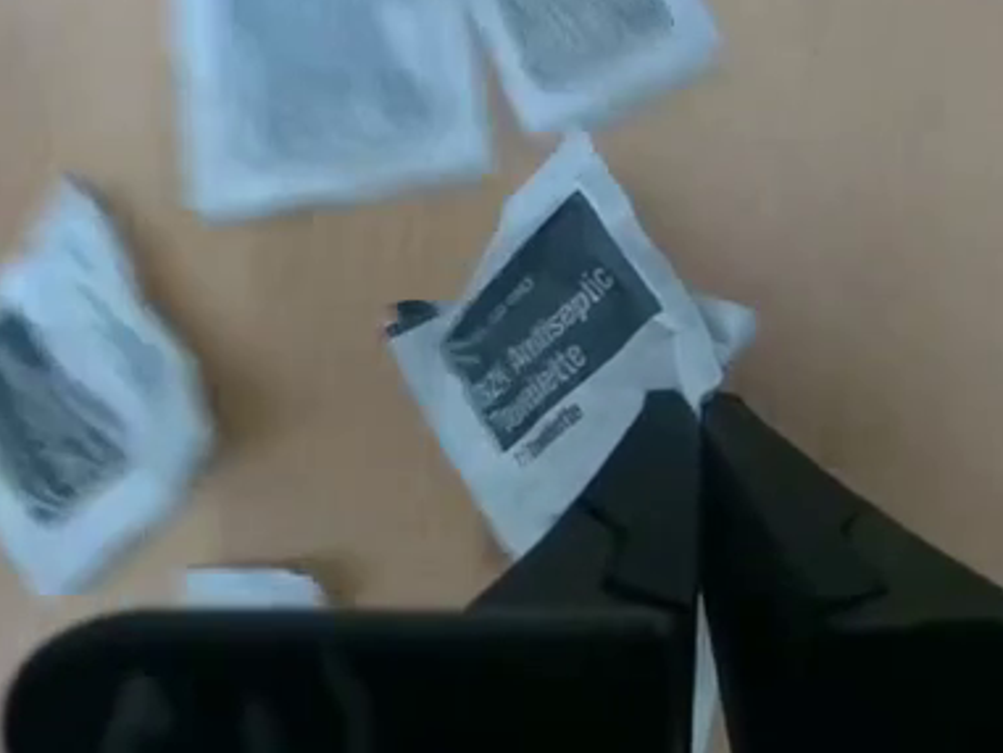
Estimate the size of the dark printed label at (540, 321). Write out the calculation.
Real span: about 3.1 cm
Endpoints: (466, 387), (620, 251)
Span in the image = sqrt((620 - 466)^2 + (387 - 251)^2) = 205 px
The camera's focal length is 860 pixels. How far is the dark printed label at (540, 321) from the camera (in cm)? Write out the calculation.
Distance = focal length * real span / span in the image = 860 * 3.1 / 205 = 13.0 cm
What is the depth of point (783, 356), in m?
0.119
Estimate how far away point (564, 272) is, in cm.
12.3
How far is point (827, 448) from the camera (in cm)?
11.7
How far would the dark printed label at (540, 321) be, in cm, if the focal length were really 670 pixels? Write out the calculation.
Distance = focal length * real span / span in the image = 670 * 3.1 / 205 = 10.1 cm
